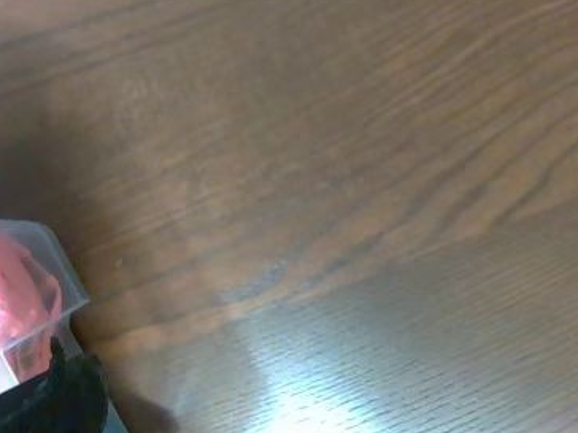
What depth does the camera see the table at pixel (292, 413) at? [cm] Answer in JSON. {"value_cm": 34.6}
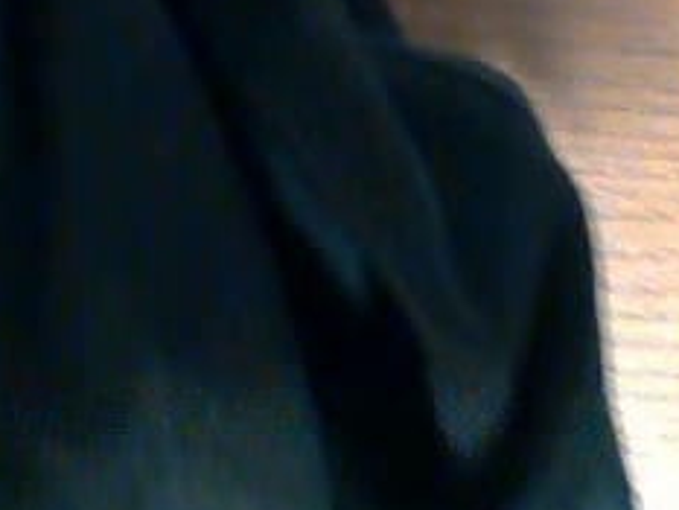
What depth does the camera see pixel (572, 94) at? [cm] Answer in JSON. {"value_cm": 13.4}
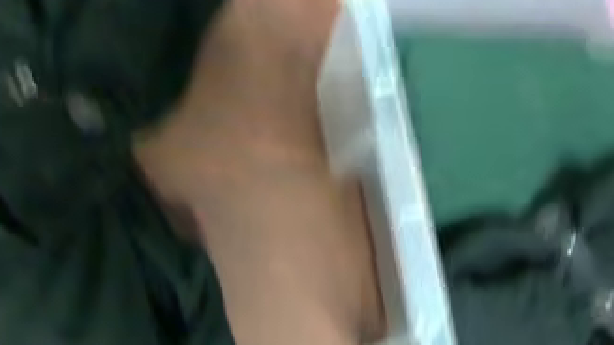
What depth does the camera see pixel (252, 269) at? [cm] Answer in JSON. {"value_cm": 32.9}
